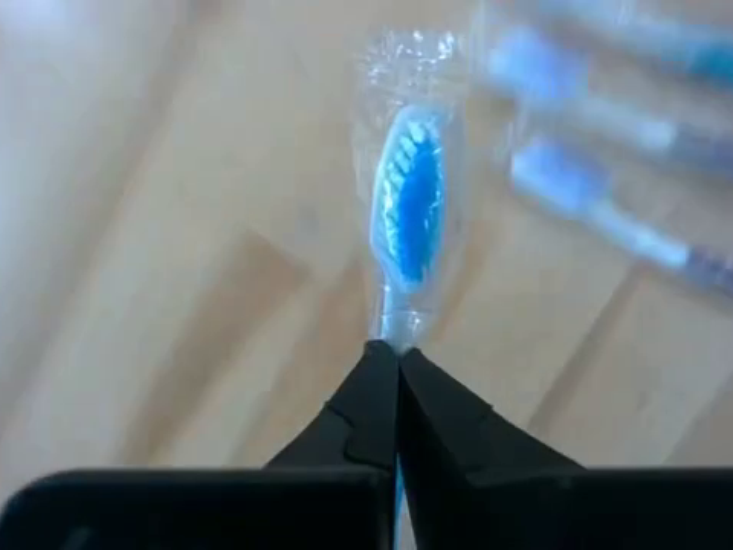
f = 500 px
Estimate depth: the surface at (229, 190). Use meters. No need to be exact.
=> I'd estimate 0.24 meters.
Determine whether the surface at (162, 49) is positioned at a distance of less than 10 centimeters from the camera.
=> No.
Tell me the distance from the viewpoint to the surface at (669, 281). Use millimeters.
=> Close to 237 millimeters.
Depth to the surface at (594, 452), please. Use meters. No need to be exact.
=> The depth is 0.24 meters.
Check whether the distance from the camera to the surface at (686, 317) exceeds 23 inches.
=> No.
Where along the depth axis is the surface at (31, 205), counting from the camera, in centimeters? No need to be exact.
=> 24 centimeters.
